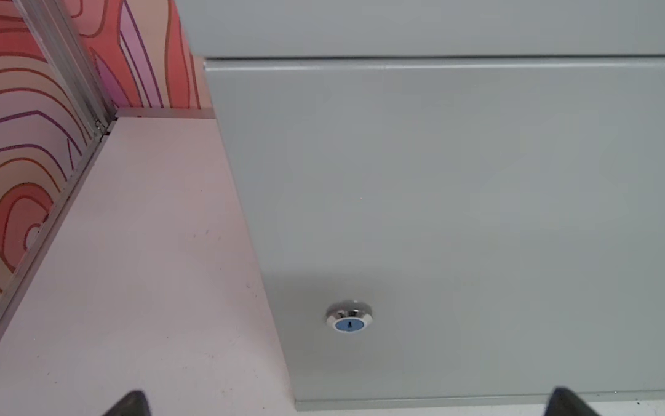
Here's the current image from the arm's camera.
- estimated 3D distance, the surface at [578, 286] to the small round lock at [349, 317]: 0.117m
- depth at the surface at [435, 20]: 0.101m
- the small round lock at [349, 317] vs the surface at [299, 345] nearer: The small round lock at [349, 317]
